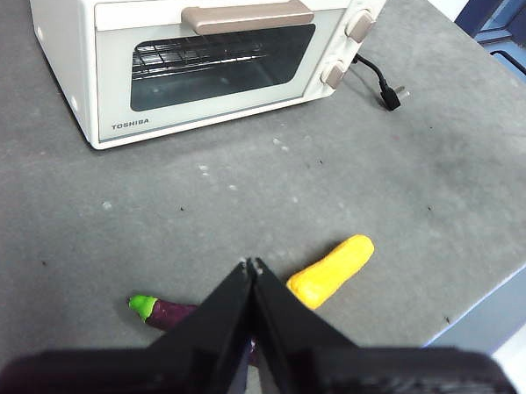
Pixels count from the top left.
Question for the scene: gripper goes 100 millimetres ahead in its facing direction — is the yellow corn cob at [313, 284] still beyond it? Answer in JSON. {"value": true}
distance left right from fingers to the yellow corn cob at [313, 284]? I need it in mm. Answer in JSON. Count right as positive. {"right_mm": 62}
